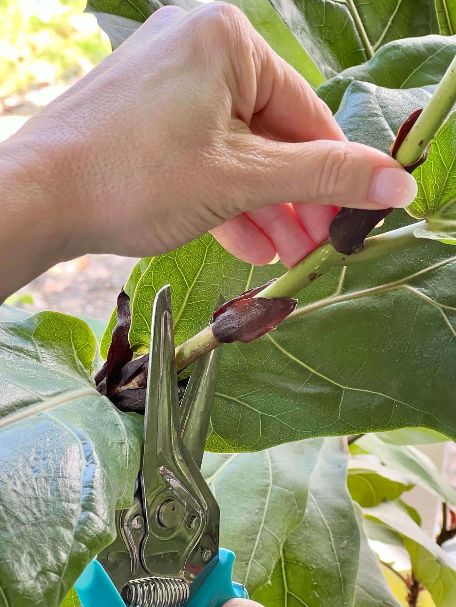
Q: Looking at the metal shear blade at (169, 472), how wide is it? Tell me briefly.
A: About 0.020 meters, judging by the image.
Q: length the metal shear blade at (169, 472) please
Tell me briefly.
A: Roughly 0.100 meters at its longest.
